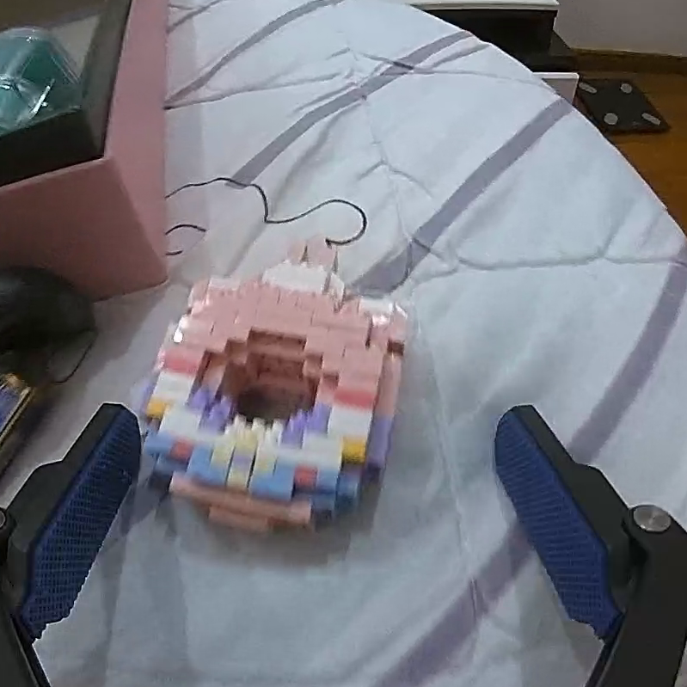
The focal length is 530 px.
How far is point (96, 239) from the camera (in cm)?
12.5
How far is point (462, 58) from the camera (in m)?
0.20
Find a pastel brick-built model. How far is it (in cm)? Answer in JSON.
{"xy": [269, 405], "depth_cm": 11.5}
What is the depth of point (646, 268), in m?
0.13
